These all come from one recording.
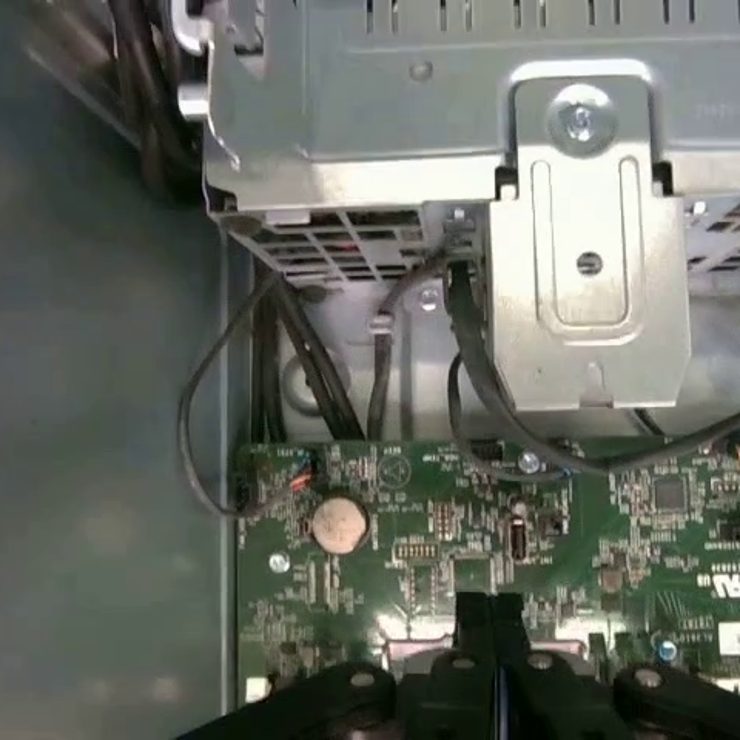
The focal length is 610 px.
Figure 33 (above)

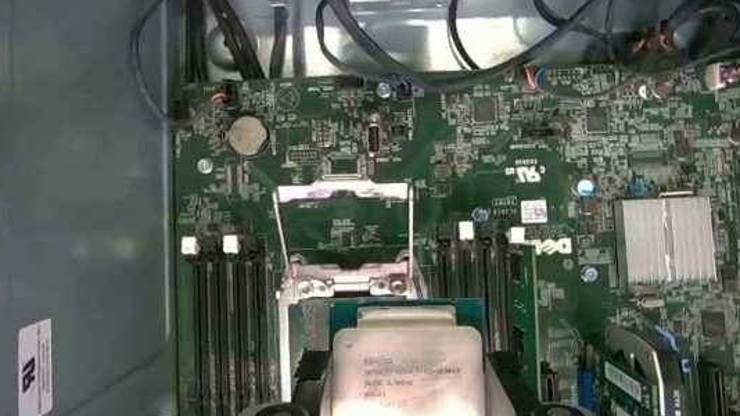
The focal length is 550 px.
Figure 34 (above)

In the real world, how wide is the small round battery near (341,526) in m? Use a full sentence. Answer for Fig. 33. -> The real width of the small round battery near (341,526) is roughly 0.021 metres.
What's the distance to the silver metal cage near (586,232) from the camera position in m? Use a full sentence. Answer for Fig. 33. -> Measured from the camera, the silver metal cage near (586,232) is 0.151 metres away.
